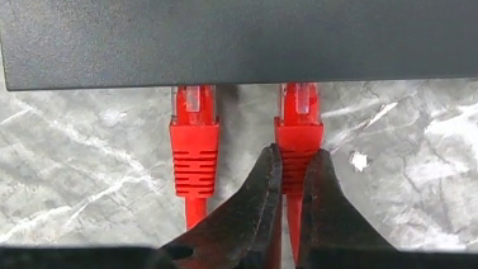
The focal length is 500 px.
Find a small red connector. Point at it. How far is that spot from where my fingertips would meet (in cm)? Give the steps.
Where the fingertips would meet: at (295, 161), depth ≈ 14.9 cm
Small red connector: at (195, 126), depth ≈ 13.8 cm
Ahead = object depth − fingertip depth = 13.8 − 14.9 = -1.1 cm
Right of the fingertips ≈ -2.7 cm
Down from the fingertips ≈ -1.1 cm
Straight-line distance = √(ahead² + right² + down²) = √((-1.1)² + (-2.7)² + (-1.1)²) = 3.1 cm
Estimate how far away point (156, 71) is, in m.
0.120
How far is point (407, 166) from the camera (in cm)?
16.5
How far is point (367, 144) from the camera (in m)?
0.161
